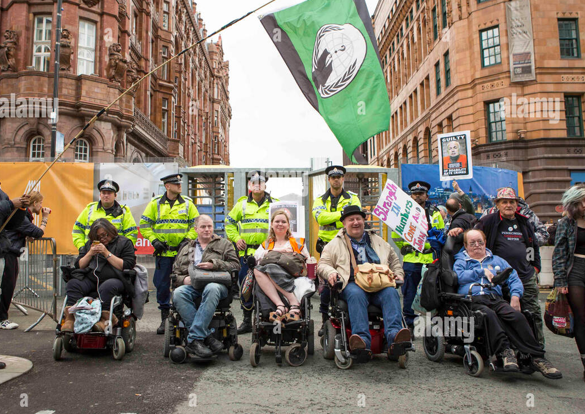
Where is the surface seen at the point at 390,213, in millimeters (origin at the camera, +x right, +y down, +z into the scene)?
(1281, 88, 5932)

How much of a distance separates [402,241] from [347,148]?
173 cm

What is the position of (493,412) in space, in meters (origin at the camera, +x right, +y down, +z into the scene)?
(1.57, 1.61, 3.57)

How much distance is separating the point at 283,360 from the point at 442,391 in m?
1.77

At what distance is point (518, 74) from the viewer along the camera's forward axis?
2488cm

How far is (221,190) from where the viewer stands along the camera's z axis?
37.9 feet

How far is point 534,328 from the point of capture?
4870 millimetres

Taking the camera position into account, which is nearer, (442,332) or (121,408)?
(121,408)

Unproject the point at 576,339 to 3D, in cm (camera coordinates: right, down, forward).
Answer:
(283, 132, 459)

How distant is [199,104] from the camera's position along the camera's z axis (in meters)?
60.0

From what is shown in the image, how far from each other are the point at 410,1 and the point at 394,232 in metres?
37.9

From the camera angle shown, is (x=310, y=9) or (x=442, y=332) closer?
(x=442, y=332)

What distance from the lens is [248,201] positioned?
6.89m

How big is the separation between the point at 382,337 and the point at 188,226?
3.22m

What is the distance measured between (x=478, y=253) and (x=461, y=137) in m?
6.09

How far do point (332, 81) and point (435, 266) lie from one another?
324 cm

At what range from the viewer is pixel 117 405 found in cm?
355

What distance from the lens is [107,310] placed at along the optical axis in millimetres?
5060

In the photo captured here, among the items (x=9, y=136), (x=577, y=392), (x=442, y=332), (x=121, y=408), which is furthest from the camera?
(x=9, y=136)

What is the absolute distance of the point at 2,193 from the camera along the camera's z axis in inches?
188

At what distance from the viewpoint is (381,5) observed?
52.4 m

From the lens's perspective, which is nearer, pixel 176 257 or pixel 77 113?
pixel 176 257

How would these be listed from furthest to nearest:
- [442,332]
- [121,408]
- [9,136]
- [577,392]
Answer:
[9,136]
[442,332]
[577,392]
[121,408]
